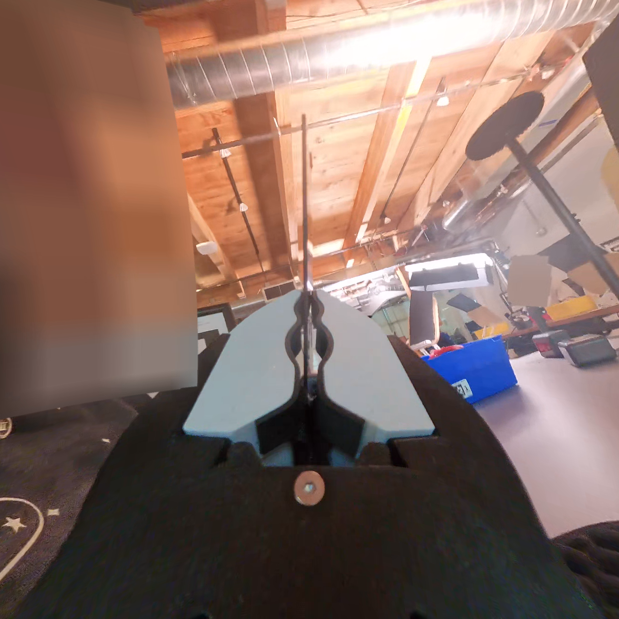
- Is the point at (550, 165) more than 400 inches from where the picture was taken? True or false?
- false
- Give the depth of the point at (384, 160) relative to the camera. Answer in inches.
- 124.8 inches
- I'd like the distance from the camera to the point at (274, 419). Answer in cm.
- 6.8 centimetres
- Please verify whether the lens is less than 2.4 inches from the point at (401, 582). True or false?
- true
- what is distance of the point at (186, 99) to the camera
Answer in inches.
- 61.0 inches
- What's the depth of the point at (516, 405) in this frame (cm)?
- 41.2 centimetres
